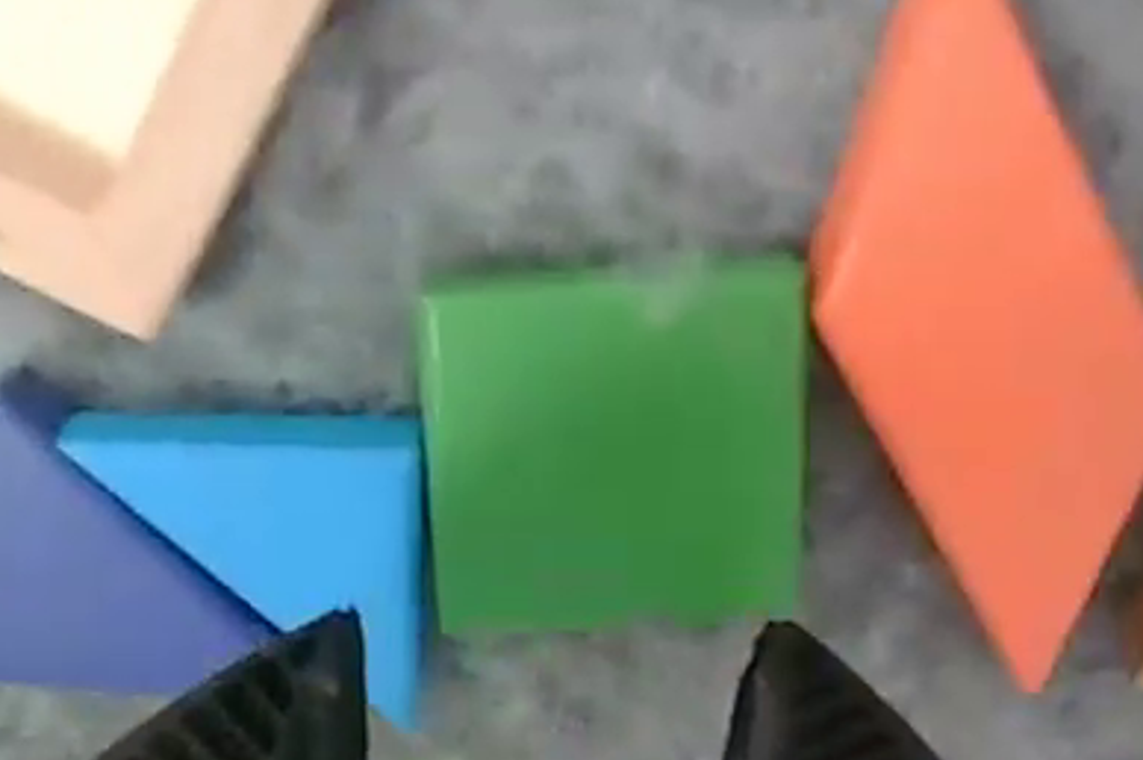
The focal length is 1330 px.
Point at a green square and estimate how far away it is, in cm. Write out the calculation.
Location: (611, 413)
Opposite edges: (429, 458), (802, 433)
Apparent size = √((802 - 429)² + (458 - 433)²) = 374 px
Physical size ≈ 3.5 cm
Distance = focal length × physical size / apparent size = 1330 × 3.5 / 374 = 12.4 cm
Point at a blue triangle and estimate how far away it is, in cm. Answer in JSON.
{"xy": [293, 505], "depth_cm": 13.2}
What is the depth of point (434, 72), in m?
0.120
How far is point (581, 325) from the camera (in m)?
0.120
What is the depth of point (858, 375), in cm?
12.1
